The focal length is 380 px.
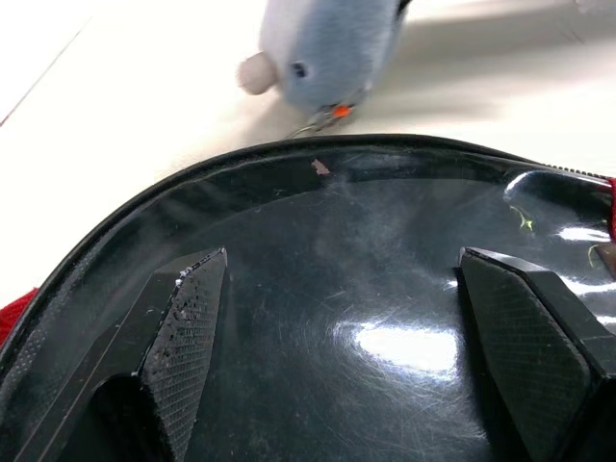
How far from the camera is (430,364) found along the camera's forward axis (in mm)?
91

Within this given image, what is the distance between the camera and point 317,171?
0.419 ft

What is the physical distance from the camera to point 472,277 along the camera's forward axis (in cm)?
9.7

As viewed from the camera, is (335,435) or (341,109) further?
(341,109)

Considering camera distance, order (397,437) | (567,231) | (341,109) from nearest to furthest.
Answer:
(397,437) → (567,231) → (341,109)

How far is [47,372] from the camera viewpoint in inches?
3.81

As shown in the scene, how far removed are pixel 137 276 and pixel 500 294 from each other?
10.1 centimetres

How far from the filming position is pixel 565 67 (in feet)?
0.524

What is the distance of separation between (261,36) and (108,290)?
107 millimetres

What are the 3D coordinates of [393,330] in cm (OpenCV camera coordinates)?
(2.2, 2.5, 9.7)

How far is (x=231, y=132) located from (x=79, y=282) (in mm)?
91

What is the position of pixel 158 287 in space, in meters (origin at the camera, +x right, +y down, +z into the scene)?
(-0.029, 0.011, 0.074)

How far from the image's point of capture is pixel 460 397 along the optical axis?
85mm

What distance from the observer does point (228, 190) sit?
0.126m

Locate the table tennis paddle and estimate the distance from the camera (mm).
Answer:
(366,319), 99 mm

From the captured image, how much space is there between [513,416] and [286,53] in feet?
0.418

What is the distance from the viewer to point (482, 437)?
0.080 metres
